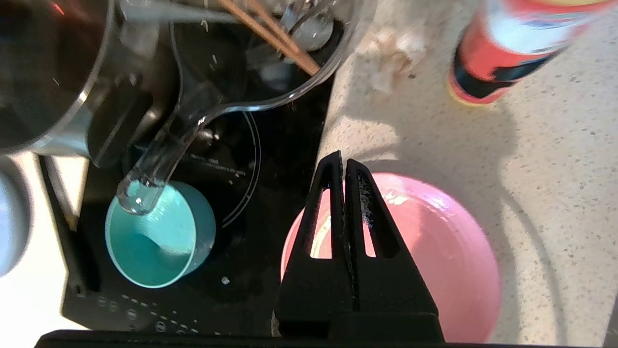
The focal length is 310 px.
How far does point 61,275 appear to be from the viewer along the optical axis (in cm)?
41.7

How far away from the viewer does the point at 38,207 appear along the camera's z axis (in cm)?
43.2

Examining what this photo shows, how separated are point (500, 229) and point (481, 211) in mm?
24

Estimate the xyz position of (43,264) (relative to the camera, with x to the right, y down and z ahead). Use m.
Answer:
(-0.358, 0.111, 0.425)

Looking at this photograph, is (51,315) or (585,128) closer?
(585,128)

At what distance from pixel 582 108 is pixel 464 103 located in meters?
0.099

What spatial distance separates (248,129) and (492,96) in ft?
0.786

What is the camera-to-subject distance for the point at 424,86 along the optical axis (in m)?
0.308

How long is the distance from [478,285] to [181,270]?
0.296m

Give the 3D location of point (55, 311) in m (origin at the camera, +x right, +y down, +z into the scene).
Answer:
(-0.334, 0.170, 0.415)

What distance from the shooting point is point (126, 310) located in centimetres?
38.6

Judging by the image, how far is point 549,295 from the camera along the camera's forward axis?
28.3 centimetres

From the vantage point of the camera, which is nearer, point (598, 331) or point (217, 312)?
point (598, 331)

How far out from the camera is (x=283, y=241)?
34.0 cm

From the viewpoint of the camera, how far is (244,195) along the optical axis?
352mm

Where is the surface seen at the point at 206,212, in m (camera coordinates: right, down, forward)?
(-0.112, 0.035, 0.346)

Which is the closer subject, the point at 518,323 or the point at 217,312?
the point at 518,323

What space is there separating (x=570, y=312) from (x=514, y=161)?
142 mm

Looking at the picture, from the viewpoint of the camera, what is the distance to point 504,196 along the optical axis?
29.2 centimetres

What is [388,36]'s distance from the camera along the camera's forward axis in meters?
0.312

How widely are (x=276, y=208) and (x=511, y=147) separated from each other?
237 millimetres
